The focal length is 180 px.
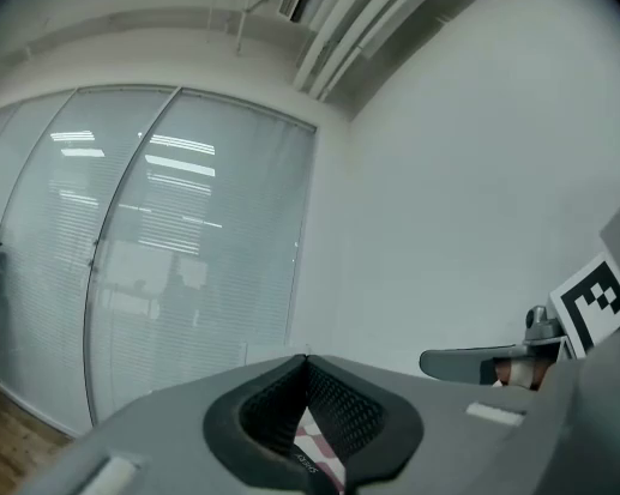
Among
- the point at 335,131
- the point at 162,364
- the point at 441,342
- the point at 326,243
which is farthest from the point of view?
the point at 335,131

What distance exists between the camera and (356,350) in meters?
0.75

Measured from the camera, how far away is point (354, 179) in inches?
47.18

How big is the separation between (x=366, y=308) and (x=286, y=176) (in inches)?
35.59

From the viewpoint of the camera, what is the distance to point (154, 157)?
0.81 meters

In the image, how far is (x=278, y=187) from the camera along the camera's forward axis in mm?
1082

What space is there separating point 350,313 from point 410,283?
362mm

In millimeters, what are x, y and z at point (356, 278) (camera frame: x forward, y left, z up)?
(911, -243, -159)

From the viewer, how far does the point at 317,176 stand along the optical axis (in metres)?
1.19

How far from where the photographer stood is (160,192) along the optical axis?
2.594ft

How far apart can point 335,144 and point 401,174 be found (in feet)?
2.43

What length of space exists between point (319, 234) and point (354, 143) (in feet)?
2.76

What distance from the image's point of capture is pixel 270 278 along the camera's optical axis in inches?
36.83

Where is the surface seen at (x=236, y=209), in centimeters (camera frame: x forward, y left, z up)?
(94.7, 39.6, 21.5)

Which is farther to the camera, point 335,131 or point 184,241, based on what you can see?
point 335,131

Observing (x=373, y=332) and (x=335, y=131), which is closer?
(x=373, y=332)

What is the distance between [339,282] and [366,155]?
0.85 meters

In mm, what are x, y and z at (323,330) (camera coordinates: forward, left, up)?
(955, -76, -468)

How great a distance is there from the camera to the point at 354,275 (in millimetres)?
936

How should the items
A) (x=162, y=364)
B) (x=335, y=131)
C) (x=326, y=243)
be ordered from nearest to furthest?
(x=162, y=364), (x=326, y=243), (x=335, y=131)

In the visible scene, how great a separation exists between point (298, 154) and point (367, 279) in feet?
3.13

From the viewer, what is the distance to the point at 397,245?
0.73m

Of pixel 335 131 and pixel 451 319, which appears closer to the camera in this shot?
pixel 451 319
